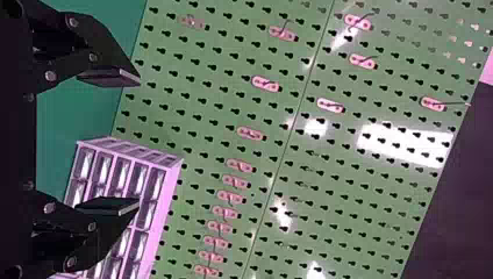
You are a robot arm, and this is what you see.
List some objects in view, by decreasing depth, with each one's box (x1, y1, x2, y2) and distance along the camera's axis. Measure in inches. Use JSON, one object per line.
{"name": "pink pegboard hook", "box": [199, 251, 224, 264], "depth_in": 30.4}
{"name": "pink pegboard hook", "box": [203, 236, 231, 249], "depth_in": 30.2}
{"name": "pink pegboard hook", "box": [207, 221, 234, 234], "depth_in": 30.1}
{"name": "pink pegboard hook", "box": [212, 206, 241, 219], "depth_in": 29.9}
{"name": "pink pegboard hook", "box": [217, 191, 245, 205], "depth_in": 29.7}
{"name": "pink pegboard hook", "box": [222, 174, 251, 189], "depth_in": 29.5}
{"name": "pink pegboard hook", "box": [420, 96, 471, 112], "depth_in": 29.4}
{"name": "green metal pegboard", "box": [114, 0, 492, 279], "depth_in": 29.4}
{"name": "pink pegboard hook", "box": [226, 158, 255, 173], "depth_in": 29.3}
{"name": "pink pegboard hook", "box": [237, 127, 265, 141], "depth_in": 29.1}
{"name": "pink pegboard hook", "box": [317, 98, 345, 114], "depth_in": 29.0}
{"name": "pink pegboard hook", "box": [349, 53, 377, 70], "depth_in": 28.6}
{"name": "pink pegboard hook", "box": [251, 76, 280, 93], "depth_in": 28.4}
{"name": "pink pegboard hook", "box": [344, 13, 374, 31], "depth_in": 28.2}
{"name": "pink pegboard hook", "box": [269, 20, 298, 42], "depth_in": 28.0}
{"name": "pink pegboard hook", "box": [179, 14, 206, 29], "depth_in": 27.5}

